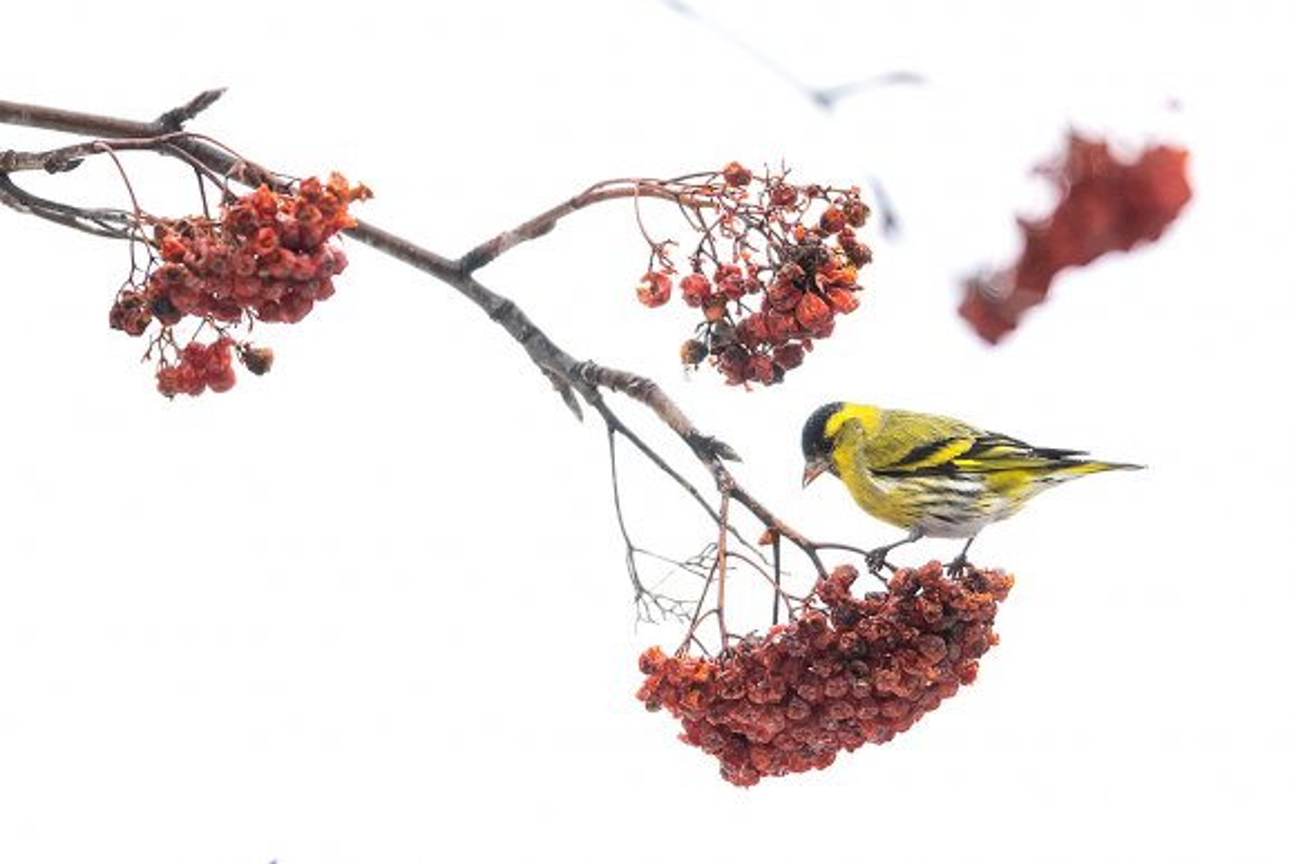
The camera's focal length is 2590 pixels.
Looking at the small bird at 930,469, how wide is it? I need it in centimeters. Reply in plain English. The real width of the small bird at 930,469 is roughly 4.7 cm.
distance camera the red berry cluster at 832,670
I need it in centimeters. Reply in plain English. The distance between the lens and the red berry cluster at 832,670 is 77.1 cm.
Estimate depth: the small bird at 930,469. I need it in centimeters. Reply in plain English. The z-distance from the camera to the small bird at 930,469 is 102.8 cm.
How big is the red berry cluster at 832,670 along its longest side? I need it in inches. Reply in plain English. Along its longest axis, the red berry cluster at 832,670 measures 4.3 in.
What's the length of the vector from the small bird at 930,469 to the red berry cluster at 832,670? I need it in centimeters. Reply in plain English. Straight-line distance, the small bird at 930,469 to the red berry cluster at 832,670: 26.9 cm.
